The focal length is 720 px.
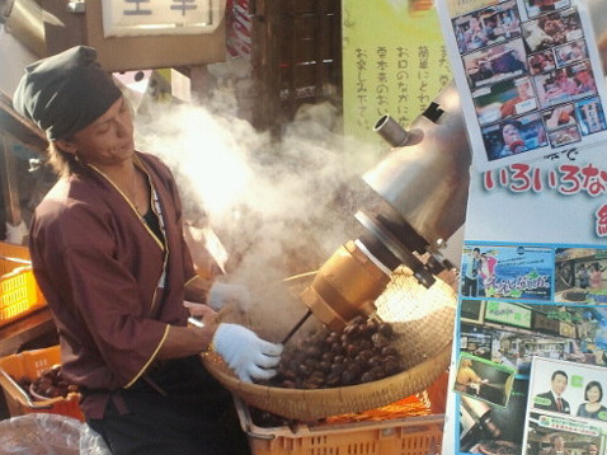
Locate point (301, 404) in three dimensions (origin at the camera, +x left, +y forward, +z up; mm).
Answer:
(8, 3193, -790)

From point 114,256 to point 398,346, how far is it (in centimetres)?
167

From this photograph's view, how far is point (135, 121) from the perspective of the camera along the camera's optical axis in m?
5.19

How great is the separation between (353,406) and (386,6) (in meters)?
3.16

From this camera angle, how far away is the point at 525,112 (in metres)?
2.19

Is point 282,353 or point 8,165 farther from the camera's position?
point 8,165

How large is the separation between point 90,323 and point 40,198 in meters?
3.18

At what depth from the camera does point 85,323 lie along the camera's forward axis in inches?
127

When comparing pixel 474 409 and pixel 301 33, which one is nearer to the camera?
pixel 474 409

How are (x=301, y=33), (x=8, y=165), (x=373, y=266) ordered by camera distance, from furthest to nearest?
(x=301, y=33)
(x=8, y=165)
(x=373, y=266)

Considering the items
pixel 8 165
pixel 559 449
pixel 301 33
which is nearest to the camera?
pixel 559 449

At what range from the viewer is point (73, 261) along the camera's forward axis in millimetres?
3081

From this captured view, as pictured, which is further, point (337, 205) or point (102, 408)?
point (337, 205)

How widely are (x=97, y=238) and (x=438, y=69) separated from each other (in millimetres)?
3144

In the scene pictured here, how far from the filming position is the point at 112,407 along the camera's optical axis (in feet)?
11.4

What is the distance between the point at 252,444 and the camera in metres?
3.39

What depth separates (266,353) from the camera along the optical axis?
354 cm

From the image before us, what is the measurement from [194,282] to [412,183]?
1760 mm

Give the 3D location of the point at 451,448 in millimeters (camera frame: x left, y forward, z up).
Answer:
(-491, 2366, -731)

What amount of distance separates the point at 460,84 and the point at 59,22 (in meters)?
2.03

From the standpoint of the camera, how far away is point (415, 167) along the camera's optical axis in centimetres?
289

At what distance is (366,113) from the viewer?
5.44m

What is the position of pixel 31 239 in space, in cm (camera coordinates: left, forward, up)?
(125, 333, -6)
